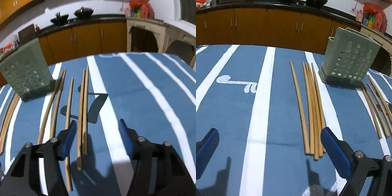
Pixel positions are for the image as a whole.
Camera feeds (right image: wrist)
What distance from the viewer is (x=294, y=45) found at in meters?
1.422

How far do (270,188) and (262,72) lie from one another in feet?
0.819

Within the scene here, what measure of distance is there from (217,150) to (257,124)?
77 mm

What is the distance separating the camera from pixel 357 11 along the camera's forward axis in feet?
4.972

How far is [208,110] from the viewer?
177mm

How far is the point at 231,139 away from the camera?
155 mm

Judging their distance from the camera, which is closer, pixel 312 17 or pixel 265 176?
pixel 265 176

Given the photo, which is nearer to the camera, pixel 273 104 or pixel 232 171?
pixel 232 171

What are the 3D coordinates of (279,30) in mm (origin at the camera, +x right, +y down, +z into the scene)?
(-135, -781, 1267)

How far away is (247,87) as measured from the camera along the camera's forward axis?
24.0 cm

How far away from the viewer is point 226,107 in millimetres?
192

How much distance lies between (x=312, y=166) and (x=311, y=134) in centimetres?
5.1

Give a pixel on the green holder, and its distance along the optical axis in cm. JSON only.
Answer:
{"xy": [348, 59], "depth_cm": 26.3}

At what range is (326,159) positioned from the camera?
167 mm

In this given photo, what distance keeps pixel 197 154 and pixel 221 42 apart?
1.654 metres

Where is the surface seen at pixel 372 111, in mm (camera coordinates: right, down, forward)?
(203, 34, 264)

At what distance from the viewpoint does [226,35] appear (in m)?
1.203

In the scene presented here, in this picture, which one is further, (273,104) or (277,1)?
(277,1)
